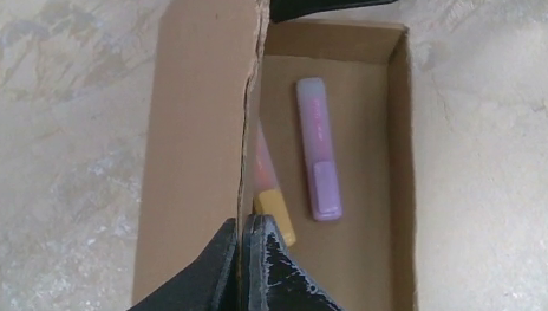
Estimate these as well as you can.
| true distance the spot at (116,203) to the spot at (547,105) (millimetres) | 376 |
| depth of the spot at (443,274) (millimetres) | 401 |
| depth reading for the spot at (116,203) (millimetres) | 408 |
| the spot at (346,101) camera distance (millimetres) | 423 |
| camera range to the spot at (380,231) (millimetres) | 400 |
| the spot at (338,109) depth from viewpoint (millimetres) | 422 |
